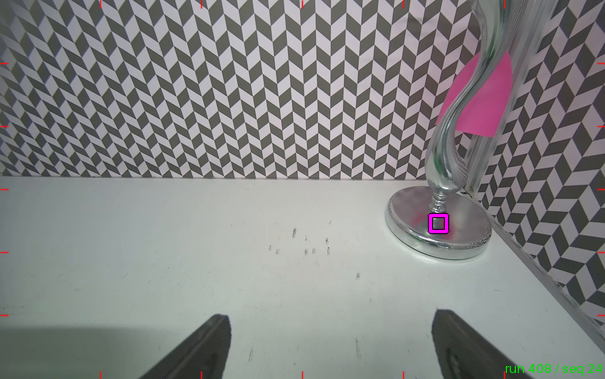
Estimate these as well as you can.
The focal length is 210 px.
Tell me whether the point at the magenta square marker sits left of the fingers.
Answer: No
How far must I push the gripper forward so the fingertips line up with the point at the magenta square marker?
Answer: 7.7 inches along the approach axis.
